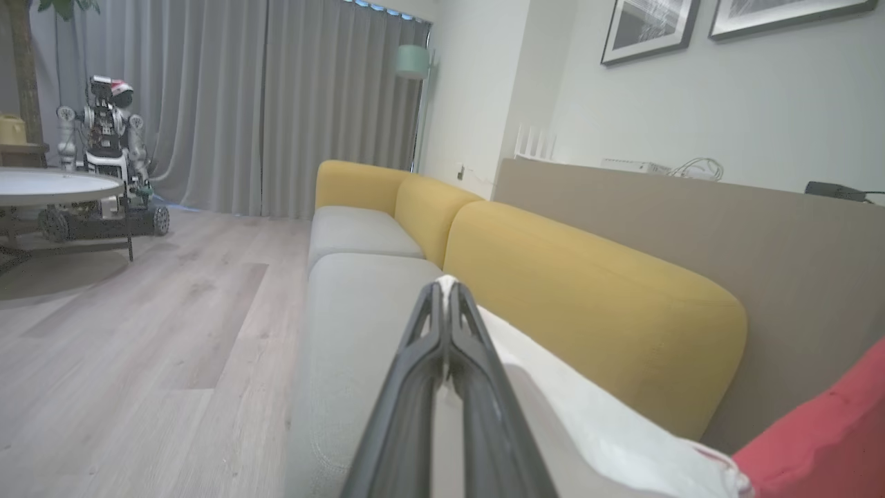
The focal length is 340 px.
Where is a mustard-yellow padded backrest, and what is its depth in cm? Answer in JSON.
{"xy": [628, 315], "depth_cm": 65.9}
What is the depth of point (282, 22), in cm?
276.0
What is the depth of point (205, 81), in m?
2.713
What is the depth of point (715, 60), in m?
1.016
